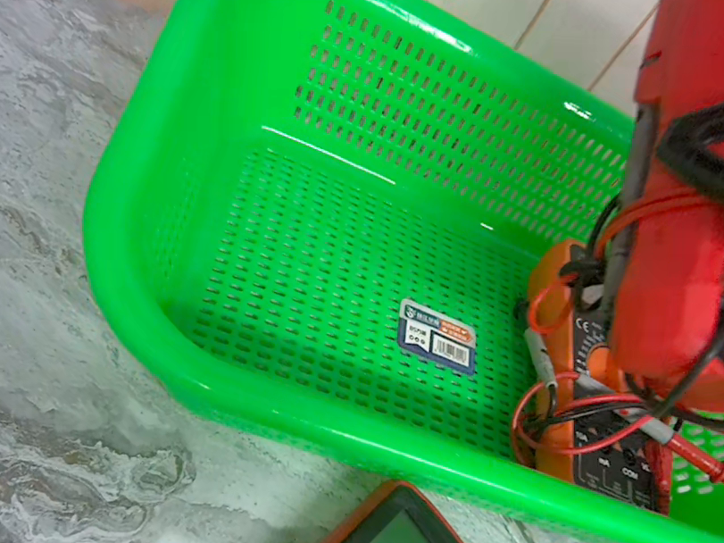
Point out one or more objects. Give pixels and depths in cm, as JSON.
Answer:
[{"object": "orange multimeter", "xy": [592, 428], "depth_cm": 32.6}, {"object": "bright green perforated plastic basket", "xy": [147, 201], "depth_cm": 24.1}]

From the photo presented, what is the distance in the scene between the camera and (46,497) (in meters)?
0.236

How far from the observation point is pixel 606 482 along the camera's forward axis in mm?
313

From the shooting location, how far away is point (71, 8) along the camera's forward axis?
0.395 m

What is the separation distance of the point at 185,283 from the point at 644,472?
0.271m

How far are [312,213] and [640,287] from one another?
20.4 cm

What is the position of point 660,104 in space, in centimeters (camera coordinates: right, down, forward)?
(11.8, -6.0, 26.0)

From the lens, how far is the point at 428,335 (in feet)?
1.205

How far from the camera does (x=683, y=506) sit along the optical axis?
32.7 cm

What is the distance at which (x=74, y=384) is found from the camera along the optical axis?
0.267 meters

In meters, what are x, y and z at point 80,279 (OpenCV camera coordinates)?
(-0.141, 0.005, 0.297)

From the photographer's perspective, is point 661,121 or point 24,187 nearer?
point 661,121

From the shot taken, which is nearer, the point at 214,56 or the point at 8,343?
the point at 8,343

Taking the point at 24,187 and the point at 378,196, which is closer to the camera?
the point at 24,187

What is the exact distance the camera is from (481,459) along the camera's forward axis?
21.9 cm

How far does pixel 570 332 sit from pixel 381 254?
0.123 meters

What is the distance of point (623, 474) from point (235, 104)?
297 mm

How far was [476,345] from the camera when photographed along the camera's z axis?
38.2 centimetres
